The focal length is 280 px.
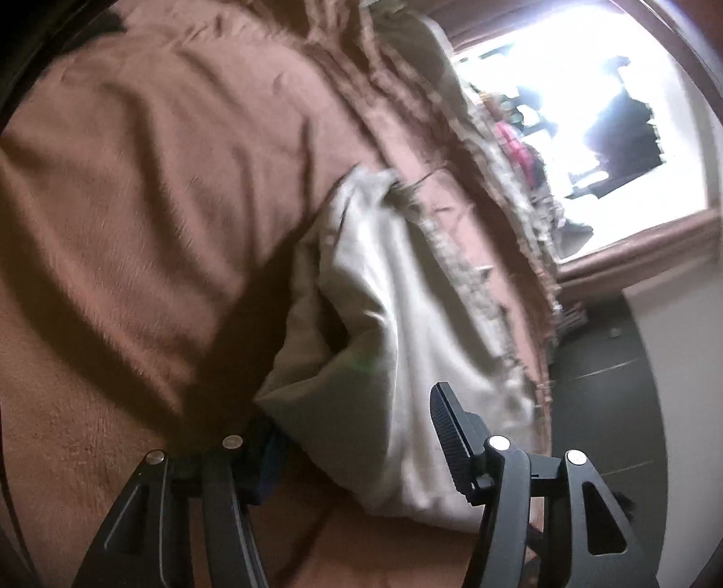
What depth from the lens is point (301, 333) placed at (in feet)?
0.435

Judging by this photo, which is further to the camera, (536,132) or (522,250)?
(536,132)

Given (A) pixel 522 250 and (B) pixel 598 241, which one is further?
(B) pixel 598 241

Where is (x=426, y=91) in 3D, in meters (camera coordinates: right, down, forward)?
(0.185, -0.593, 0.643)

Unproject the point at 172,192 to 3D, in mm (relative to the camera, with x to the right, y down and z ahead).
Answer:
(-104, -58, 122)

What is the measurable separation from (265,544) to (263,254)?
0.537ft

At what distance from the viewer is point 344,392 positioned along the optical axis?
4.30 inches

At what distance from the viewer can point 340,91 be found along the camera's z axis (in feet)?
1.213

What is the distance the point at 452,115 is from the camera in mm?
830

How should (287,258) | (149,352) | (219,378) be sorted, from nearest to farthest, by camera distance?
(149,352) < (219,378) < (287,258)

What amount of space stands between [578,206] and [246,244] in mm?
2704

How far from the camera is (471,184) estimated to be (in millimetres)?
709

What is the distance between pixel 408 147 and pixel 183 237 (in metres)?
0.501

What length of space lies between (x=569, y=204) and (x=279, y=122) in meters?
2.571

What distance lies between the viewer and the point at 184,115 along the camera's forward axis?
0.452 ft

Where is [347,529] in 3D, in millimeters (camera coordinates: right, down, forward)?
(-9, 144, 128)

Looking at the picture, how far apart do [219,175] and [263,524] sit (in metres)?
0.201

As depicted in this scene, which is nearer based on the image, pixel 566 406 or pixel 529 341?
pixel 529 341

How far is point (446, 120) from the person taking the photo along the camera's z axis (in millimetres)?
664

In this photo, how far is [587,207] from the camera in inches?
70.42

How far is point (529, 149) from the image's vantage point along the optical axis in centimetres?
145.0

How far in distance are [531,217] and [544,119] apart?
4.621 feet

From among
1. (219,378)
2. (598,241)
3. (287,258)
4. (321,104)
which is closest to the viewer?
(219,378)
